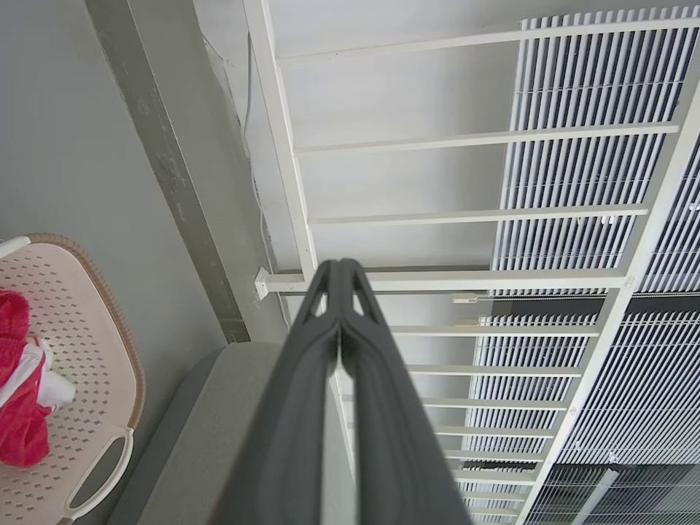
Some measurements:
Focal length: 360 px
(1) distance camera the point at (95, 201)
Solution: The depth is 545 millimeters.
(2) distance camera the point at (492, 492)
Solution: The depth is 1592 millimeters.
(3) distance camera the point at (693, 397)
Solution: The depth is 1230 millimeters.
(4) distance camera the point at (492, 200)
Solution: The depth is 1053 millimeters.
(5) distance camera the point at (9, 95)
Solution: The depth is 405 millimeters.
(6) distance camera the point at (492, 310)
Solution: The depth is 1099 millimeters.
